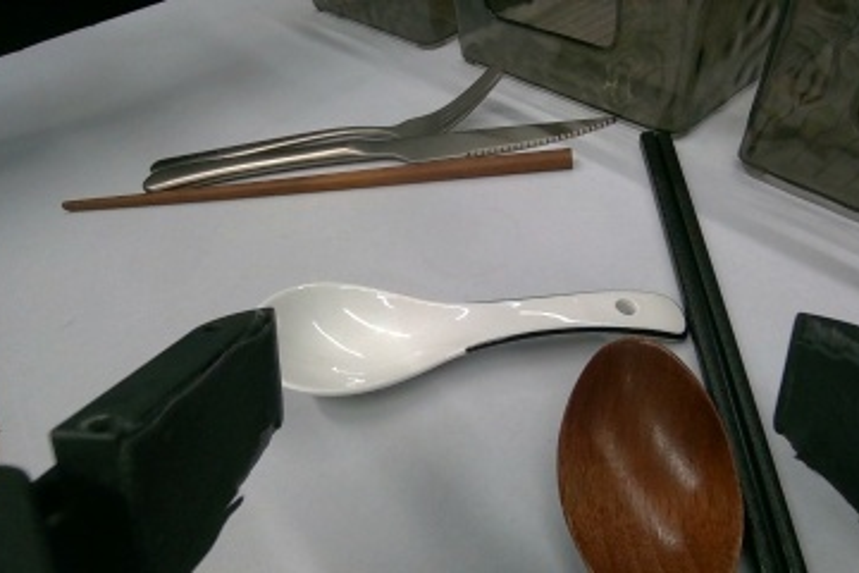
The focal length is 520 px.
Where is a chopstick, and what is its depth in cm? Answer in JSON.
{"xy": [771, 528], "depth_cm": 12.0}
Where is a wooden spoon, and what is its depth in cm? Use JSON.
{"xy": [647, 481], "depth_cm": 12.5}
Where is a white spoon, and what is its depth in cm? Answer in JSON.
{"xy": [363, 337], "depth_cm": 16.1}
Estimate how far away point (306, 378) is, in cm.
14.9
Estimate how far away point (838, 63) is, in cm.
15.9
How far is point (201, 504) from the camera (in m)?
0.065
